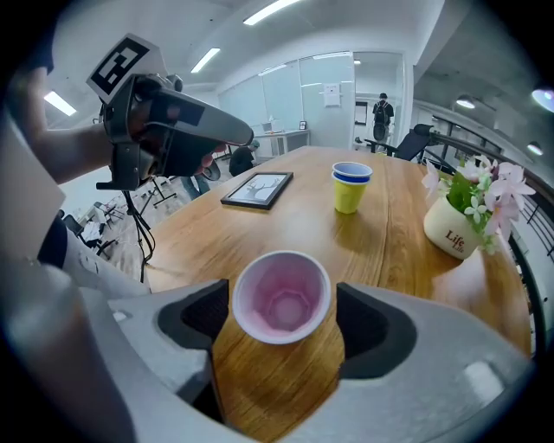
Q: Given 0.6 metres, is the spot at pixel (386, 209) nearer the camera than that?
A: yes
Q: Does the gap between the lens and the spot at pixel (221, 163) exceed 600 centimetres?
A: no
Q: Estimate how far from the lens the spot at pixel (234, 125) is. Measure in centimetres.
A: Estimated at 10.9 centimetres.
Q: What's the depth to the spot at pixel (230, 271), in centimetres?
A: It's 19.0 centimetres away.
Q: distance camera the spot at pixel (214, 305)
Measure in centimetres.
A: The camera is 6.1 centimetres from the spot at pixel (214, 305).
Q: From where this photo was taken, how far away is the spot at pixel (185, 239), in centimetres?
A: Somewhere near 25.8 centimetres.
